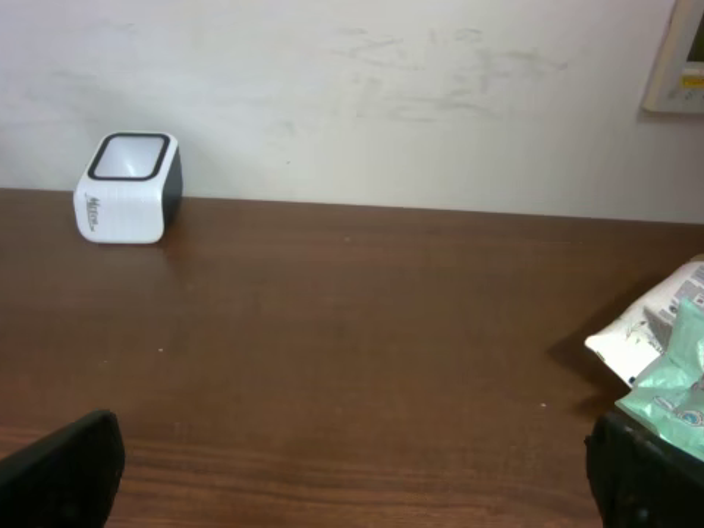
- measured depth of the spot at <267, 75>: 0.549 m
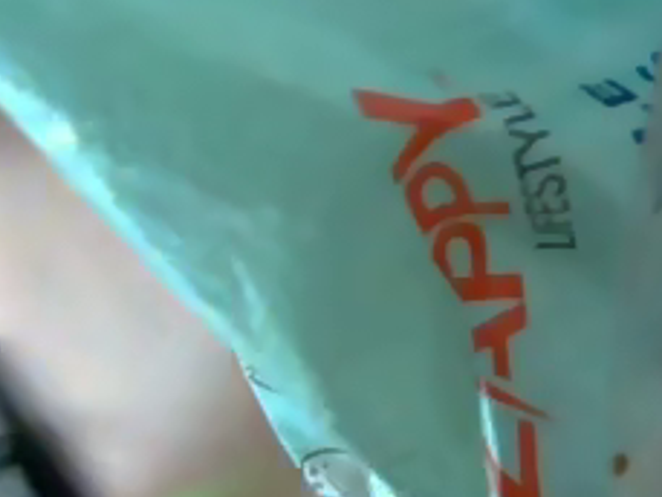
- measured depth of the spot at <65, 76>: 0.090 m
